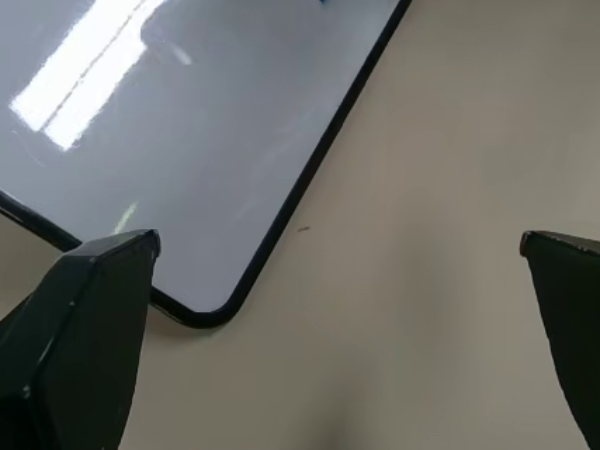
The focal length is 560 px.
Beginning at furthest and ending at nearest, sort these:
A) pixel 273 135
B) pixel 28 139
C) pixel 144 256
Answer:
pixel 273 135, pixel 28 139, pixel 144 256

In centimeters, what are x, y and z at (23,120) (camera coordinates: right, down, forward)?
(-7.8, -3.0, 15.5)

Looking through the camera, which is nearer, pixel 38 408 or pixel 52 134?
pixel 38 408

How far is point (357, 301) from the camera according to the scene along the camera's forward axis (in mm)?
182

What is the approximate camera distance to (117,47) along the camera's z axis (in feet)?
0.55

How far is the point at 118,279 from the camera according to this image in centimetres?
8.3

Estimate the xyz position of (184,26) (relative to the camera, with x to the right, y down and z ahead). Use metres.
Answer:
(-0.038, -0.065, 0.179)

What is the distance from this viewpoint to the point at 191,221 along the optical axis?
171 millimetres

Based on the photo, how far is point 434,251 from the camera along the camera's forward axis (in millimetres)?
186

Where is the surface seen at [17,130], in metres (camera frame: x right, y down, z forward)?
(-0.079, -0.027, 0.154)

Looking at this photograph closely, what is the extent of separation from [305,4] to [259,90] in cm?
4.0

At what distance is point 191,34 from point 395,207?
0.296ft

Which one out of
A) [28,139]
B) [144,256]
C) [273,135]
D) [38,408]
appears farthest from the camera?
[273,135]

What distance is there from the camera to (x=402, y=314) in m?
0.18

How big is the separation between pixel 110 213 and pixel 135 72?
45mm

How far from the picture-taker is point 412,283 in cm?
18.2

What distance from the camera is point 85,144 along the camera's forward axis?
0.529ft

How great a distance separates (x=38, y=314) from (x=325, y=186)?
138mm

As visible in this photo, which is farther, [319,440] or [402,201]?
[402,201]

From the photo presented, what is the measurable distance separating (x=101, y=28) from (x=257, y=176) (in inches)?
2.61

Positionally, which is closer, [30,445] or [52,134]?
[30,445]

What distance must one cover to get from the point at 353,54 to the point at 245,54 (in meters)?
0.04

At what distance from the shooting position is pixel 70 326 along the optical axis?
0.216 ft
